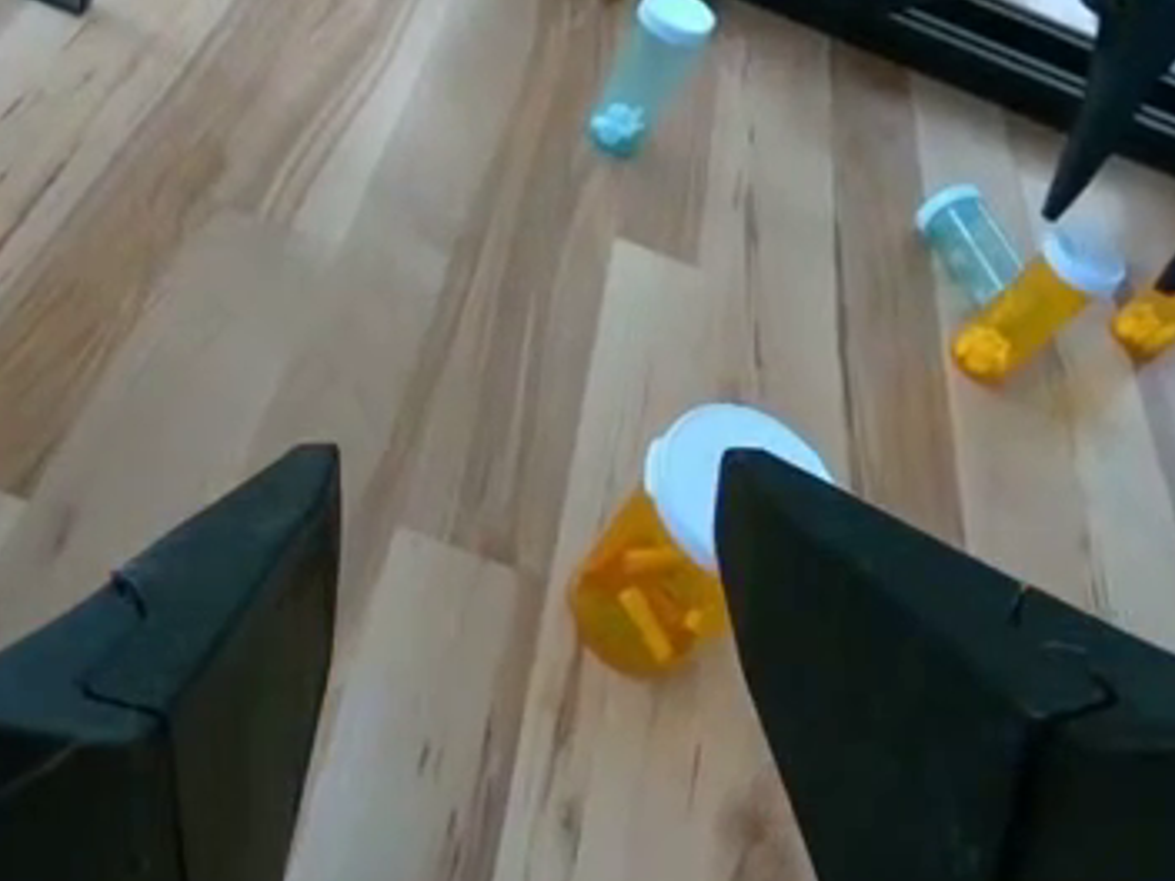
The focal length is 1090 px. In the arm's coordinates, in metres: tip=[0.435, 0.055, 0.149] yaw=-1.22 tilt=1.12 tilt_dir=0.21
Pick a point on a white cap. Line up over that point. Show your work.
White cap: at (685, 508)
Where the gripper would land: below the image
Offset right in the image ≈ 0.070 m
Offset up in the image ≈ 0.071 m
Image right, in the arm's axes = (cos(yaw), sin(yaw)) = (cos(-1.22), sin(-1.22)) = (0.344, -0.939)
Image up, in the arm's axes = (-sin(yaw), cos(yaw)) = (0.939, 0.344)
Move = offset right · image right + offset up · image up = 0.070 · (0.344, -0.939) + 0.071 · (0.939, 0.344) = (0.091, -0.041) m
New position = tip + move = (0.435, 0.055) + (0.091, -0.041) = (0.526, 0.014) m
Distance to move = √(0.091² + (-0.041)²) = 0.100 m
Already lined up (within 0.02 m)? 0.100 ≥ 0.02, so no
